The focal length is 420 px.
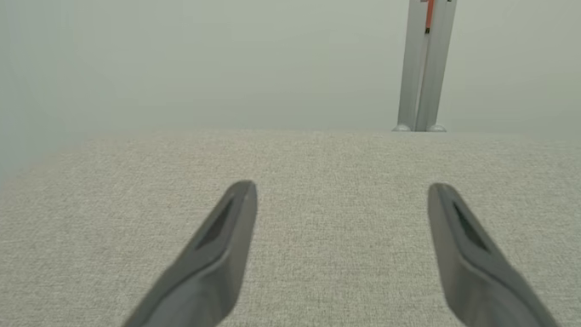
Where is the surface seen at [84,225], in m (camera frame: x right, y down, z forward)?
(-0.157, 0.047, 0.331)

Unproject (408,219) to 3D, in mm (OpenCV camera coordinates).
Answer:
(90, 42, 308)

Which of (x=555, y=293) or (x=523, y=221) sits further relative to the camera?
(x=523, y=221)

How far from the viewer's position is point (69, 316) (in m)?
0.253

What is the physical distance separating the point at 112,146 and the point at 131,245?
0.190 metres

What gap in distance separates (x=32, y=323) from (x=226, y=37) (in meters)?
0.571

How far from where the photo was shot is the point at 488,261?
0.077 metres

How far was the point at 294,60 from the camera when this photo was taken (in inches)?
29.10

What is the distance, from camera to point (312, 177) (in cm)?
36.7

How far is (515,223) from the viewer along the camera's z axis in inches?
11.69

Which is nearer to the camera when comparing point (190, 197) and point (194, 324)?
point (194, 324)

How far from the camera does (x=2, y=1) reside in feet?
2.361

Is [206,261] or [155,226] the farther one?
[155,226]

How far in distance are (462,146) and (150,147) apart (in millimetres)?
324

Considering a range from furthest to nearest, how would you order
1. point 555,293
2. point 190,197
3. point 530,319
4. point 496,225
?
point 190,197, point 496,225, point 555,293, point 530,319

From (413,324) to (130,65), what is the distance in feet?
2.267

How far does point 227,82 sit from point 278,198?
1.549 feet

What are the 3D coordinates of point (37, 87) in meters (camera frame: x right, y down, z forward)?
(-0.457, -0.138, 0.791)

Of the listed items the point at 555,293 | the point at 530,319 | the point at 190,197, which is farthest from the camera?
the point at 190,197

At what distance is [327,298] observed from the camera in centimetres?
24.8

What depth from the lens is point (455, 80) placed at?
0.739 meters

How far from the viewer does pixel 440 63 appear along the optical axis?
2.385ft
